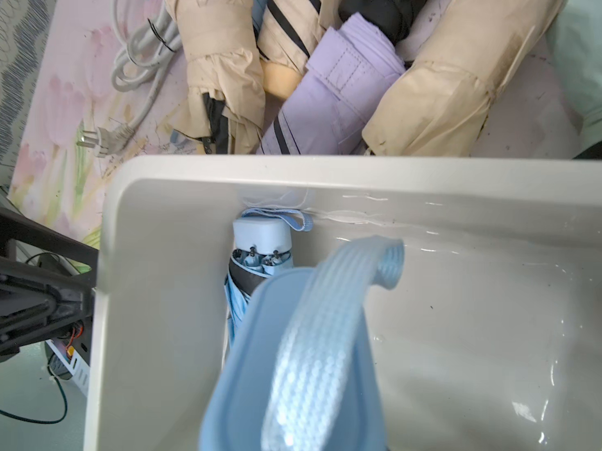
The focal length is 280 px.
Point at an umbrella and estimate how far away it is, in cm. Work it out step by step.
Location: (432, 113)
Endpoints: (422, 47), (497, 95)
Size in the image = √((497 - 422)² + (95 - 47)²) = 89 px
True size ≈ 5.6 cm
Depth = focal length · true size / size in the image = 280 · 5.6 / 89 = 17.6 cm
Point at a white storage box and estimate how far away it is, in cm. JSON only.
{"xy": [532, 330], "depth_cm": 19.6}
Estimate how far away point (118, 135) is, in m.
0.348
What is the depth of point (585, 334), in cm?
18.5
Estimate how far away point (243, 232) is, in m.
0.213
